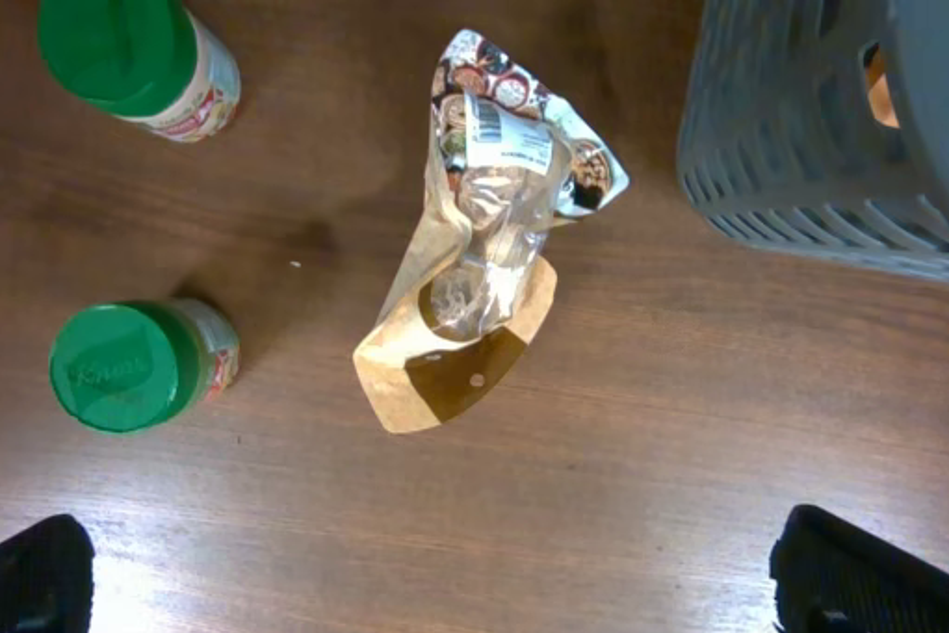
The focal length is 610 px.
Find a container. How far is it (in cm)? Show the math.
Position in the image: (140, 62)
Opposite edges: (51, 71), (236, 71)
Apparent size = 236 - 51 = 185 px
Physical size ≈ 9.2 cm
Distance from the camera = focal length × physical size / apparent size = 610 × 9.2 / 185 = 30.3 cm
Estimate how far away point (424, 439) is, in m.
0.377
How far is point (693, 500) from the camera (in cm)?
37.6
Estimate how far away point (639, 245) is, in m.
0.363
